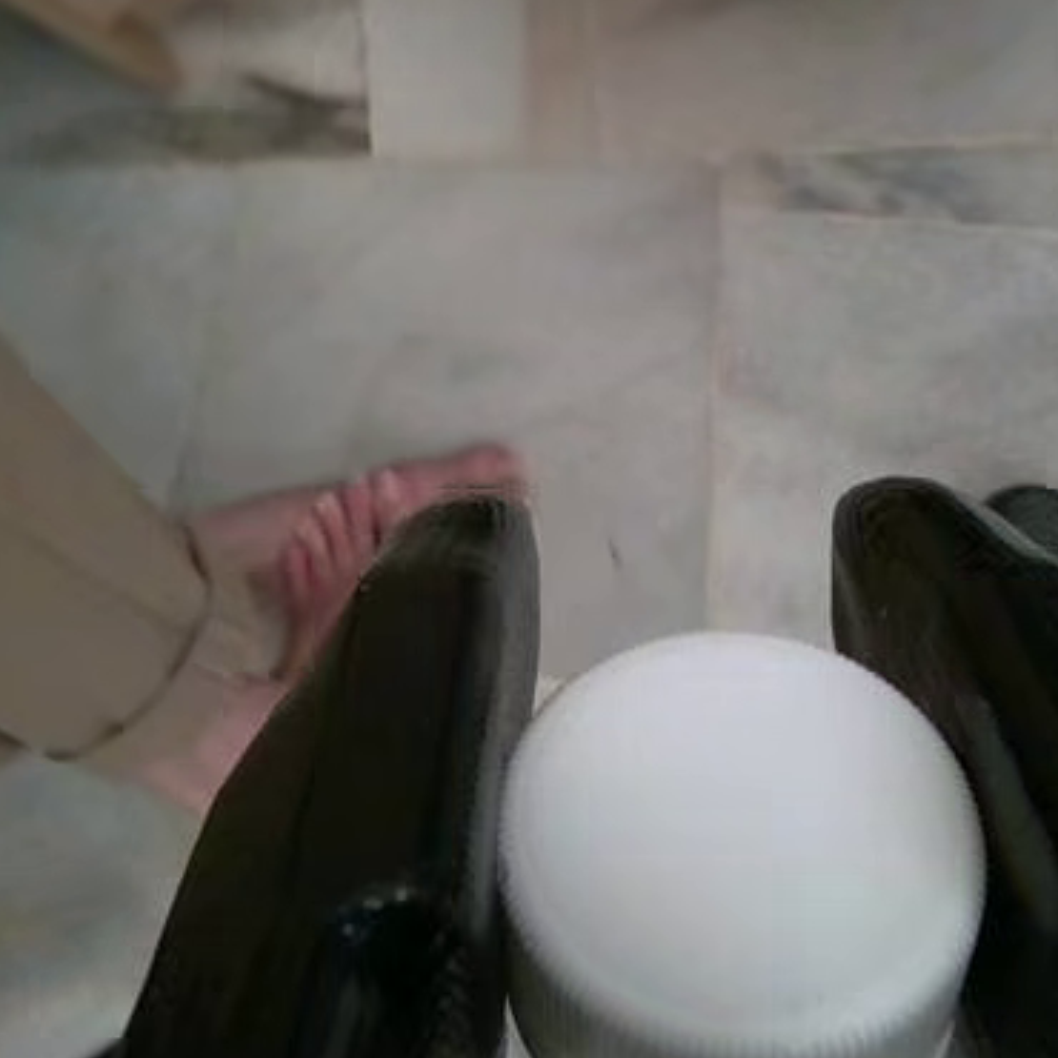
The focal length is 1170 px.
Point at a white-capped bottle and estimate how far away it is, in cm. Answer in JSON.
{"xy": [739, 859], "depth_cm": 6.3}
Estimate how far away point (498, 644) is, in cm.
7.1
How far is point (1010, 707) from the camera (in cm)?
6.5
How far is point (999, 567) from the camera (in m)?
0.075
